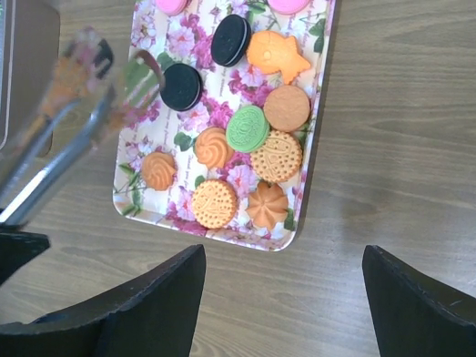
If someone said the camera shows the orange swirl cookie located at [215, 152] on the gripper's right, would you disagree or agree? disagree
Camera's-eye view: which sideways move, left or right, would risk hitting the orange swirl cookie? left
